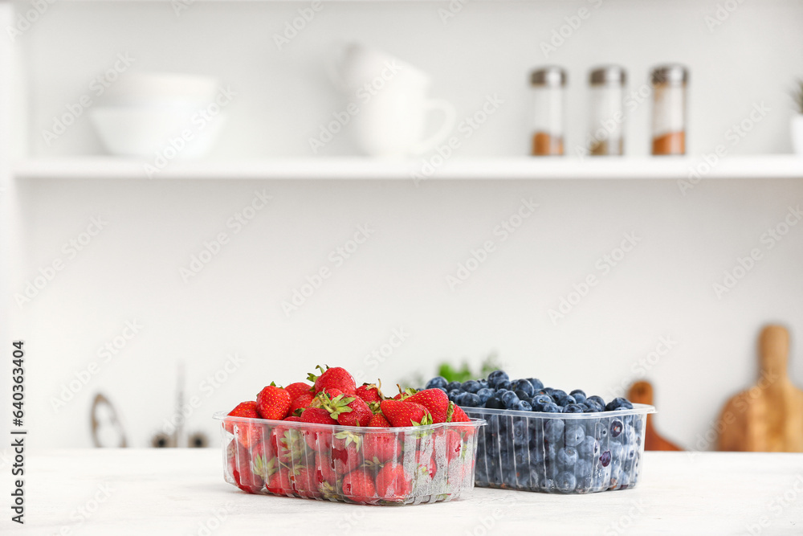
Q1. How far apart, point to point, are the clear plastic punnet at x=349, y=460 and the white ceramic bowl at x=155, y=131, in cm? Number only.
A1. 59.2

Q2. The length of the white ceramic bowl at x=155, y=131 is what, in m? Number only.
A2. 0.131

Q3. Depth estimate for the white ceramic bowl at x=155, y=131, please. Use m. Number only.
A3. 1.348

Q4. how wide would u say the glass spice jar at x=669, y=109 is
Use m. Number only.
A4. 0.035

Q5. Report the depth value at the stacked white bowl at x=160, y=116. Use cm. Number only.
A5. 134.4

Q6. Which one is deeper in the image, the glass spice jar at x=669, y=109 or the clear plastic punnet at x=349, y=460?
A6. glass spice jar

